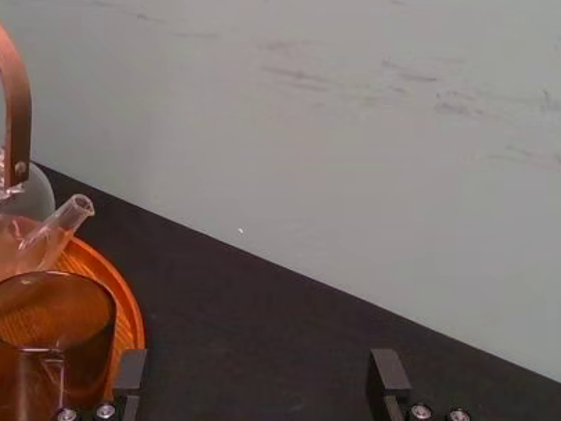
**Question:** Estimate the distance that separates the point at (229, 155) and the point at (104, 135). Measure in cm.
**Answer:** ~14.4 centimetres

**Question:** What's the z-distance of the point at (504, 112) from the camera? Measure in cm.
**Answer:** Roughly 38.4 centimetres.

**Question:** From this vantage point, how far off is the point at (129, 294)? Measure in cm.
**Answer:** 35.4 centimetres, roughly.

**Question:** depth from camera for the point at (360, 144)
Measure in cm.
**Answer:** Somewhere near 43.0 centimetres.

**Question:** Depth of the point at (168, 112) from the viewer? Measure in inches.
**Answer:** I'd say 19.5 inches.

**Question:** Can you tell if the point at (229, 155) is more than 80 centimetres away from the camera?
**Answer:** Nope.

